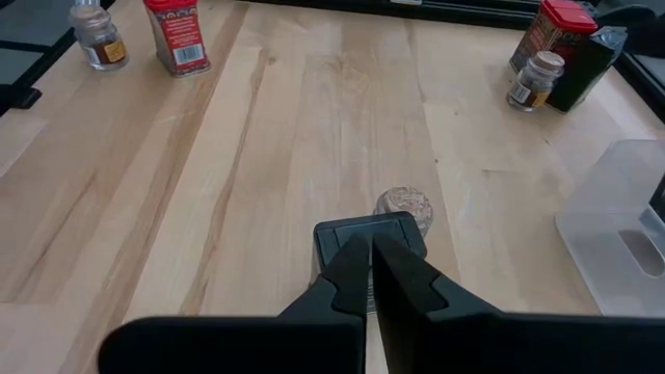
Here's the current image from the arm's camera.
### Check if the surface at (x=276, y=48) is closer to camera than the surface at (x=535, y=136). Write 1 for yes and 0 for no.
0

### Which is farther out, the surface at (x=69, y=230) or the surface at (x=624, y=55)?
The surface at (x=624, y=55).

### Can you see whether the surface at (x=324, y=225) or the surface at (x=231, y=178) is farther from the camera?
The surface at (x=231, y=178).

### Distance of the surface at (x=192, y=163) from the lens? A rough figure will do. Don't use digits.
Twelve inches.

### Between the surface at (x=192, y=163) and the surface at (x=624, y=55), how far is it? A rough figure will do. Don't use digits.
Twenty-three inches.

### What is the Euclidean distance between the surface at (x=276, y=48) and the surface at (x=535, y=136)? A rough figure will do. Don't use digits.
Thirteen inches.

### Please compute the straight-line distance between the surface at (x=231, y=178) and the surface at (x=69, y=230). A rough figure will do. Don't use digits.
Five inches.

